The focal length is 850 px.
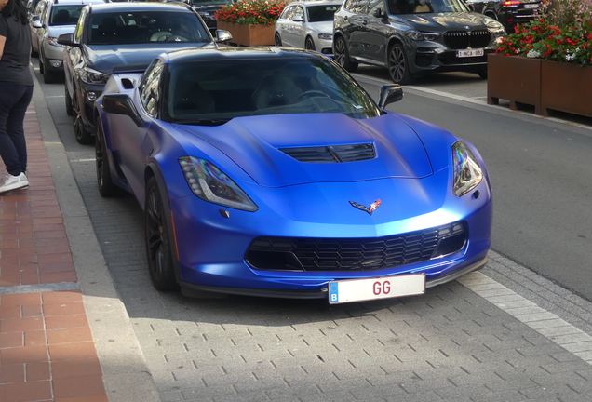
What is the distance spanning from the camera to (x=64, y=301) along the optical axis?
481cm

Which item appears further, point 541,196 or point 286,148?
point 541,196

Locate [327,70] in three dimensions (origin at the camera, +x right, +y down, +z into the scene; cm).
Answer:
(24, -99, 643)

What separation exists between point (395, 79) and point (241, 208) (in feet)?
42.2

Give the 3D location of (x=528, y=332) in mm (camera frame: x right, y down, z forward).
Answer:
(1220, 692, 4484)

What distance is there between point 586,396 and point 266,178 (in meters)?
1.99

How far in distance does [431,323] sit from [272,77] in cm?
233

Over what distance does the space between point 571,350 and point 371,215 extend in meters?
1.21

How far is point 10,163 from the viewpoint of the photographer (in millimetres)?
7711

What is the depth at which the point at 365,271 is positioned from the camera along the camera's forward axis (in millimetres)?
4551

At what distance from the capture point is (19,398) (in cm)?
361

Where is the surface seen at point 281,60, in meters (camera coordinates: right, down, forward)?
(-0.11, -1.04, 6.33)

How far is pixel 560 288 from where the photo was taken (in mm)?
5238

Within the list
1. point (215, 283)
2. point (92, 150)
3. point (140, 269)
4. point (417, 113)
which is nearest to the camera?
point (215, 283)

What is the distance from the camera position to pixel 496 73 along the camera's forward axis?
13586 mm

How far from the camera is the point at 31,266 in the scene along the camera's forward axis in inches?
219

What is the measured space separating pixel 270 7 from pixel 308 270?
81.9 ft

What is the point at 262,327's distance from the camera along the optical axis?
4633mm

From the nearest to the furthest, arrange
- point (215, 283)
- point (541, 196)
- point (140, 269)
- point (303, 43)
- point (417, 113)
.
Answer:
point (215, 283) < point (140, 269) < point (541, 196) < point (417, 113) < point (303, 43)

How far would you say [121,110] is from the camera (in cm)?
629

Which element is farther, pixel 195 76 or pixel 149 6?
pixel 149 6

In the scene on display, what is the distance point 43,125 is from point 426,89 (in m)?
7.10

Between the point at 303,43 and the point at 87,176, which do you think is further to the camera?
the point at 303,43
